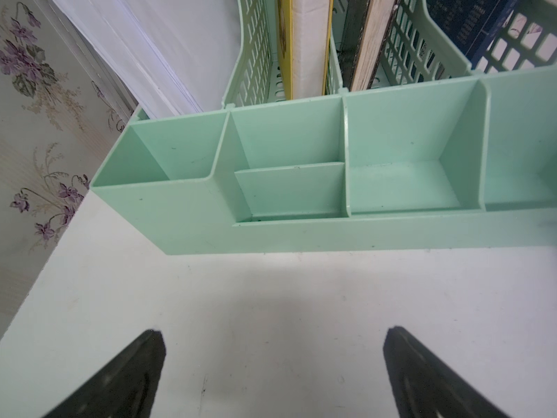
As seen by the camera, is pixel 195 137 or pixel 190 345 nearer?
pixel 190 345

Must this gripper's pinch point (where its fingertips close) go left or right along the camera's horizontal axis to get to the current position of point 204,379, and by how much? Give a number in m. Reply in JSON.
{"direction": "left", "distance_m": 0.047}

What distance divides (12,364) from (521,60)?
0.469 meters

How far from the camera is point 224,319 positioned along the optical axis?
0.557 feet

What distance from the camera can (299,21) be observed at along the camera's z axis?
18.9cm

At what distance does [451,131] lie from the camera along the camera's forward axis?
164mm

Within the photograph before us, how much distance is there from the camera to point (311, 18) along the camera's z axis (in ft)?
0.615

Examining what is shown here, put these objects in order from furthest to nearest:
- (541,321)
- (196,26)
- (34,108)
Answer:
(34,108)
(196,26)
(541,321)

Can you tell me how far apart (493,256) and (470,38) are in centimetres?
17.9

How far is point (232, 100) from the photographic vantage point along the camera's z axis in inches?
7.85

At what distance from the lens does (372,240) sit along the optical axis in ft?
0.551

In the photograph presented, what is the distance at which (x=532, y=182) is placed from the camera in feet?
0.598

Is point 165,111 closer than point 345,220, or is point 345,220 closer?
point 345,220

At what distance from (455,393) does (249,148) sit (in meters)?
0.170

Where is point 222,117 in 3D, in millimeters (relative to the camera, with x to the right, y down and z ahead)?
(-41, -63, 170)

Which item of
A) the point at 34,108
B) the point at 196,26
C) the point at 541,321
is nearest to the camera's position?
the point at 541,321

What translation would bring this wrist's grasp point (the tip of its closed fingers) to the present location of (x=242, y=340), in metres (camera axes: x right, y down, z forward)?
(-0.024, 0.034, 0.064)

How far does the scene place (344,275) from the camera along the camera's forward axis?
0.173 m

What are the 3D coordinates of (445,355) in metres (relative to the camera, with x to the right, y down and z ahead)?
(0.097, 0.080, 0.138)

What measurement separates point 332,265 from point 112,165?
175 millimetres

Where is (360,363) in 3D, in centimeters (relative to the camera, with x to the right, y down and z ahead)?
(4.9, 8.7, 14.3)

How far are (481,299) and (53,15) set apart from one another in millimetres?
556

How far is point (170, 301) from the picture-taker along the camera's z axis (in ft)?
0.604

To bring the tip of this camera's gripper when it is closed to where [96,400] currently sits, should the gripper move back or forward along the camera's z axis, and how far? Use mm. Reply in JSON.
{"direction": "back", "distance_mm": 34}

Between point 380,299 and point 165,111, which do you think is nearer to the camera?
point 380,299

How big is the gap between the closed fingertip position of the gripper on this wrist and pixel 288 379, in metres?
0.068
